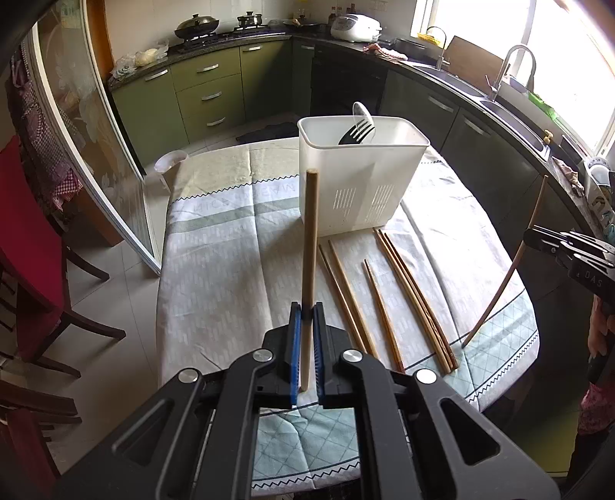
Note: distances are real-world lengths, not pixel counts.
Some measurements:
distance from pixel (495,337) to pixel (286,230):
0.37 meters
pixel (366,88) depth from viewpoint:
1.01 meters
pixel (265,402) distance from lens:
0.06 meters
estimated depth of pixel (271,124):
1.75 meters
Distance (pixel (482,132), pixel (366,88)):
0.66 meters
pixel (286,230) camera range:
0.35 meters
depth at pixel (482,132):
0.63 meters
